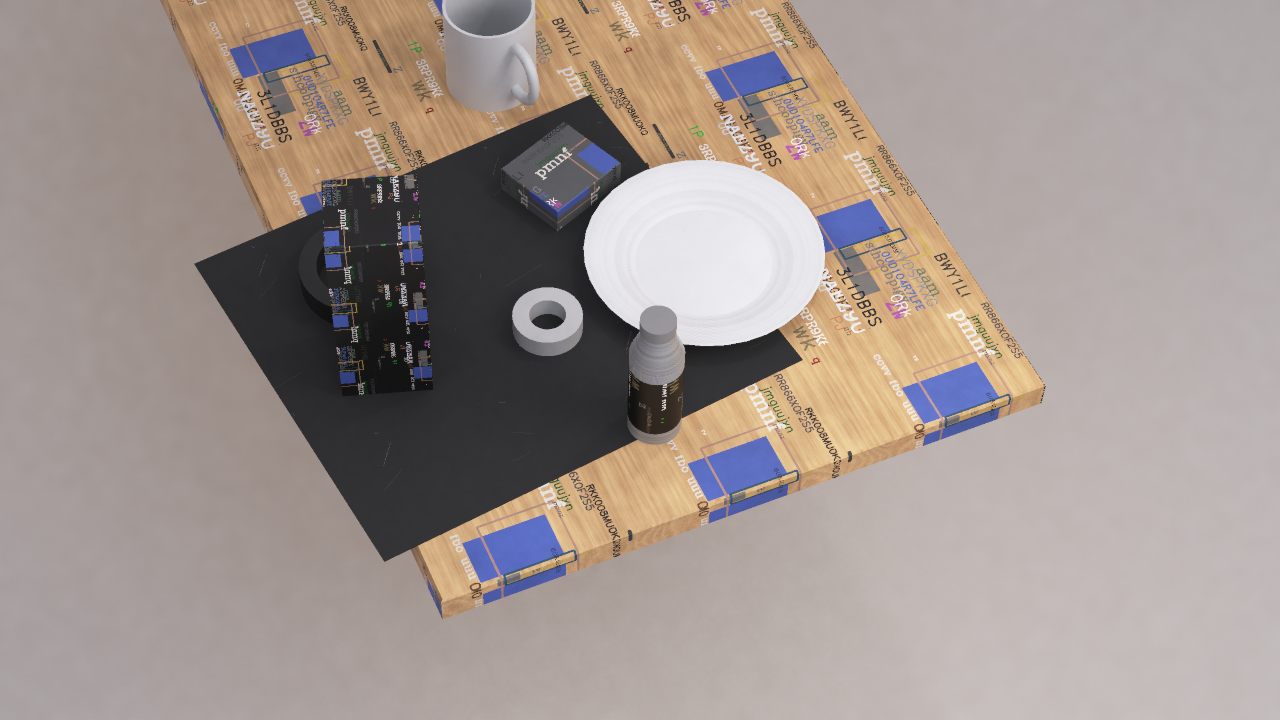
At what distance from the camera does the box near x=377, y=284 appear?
2.01 m
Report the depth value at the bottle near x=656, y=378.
2.03 m
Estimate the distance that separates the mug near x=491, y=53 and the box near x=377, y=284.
0.34 m
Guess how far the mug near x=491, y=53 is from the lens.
2.27 m
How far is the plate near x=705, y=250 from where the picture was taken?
2.22 m
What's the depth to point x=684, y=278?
2.20 m
